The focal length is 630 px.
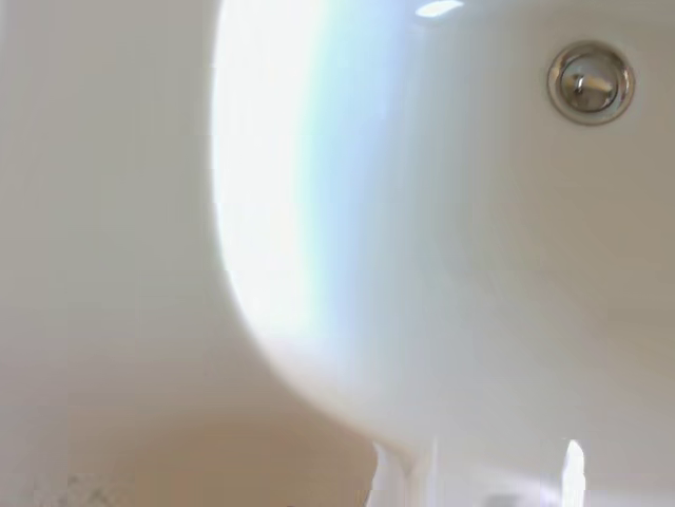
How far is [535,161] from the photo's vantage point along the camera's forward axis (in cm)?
38.0

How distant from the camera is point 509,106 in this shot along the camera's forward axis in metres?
0.38

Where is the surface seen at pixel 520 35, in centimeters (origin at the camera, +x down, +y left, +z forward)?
(-13.3, -10.4, 38.2)

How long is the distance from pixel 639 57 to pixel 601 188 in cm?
8.4

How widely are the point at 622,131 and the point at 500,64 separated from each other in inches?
3.33

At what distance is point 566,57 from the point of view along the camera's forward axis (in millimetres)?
383

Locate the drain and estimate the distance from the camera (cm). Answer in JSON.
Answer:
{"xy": [591, 81], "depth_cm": 38.3}

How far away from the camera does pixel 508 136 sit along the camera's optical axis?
0.38 m

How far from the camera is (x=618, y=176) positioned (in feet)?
1.26

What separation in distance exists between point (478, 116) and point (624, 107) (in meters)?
0.09

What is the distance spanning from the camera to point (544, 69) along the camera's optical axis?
1.252ft

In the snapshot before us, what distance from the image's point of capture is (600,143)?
384 mm

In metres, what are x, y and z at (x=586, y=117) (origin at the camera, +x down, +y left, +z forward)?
(-0.084, -0.145, 0.383)

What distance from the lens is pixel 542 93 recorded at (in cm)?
38.2
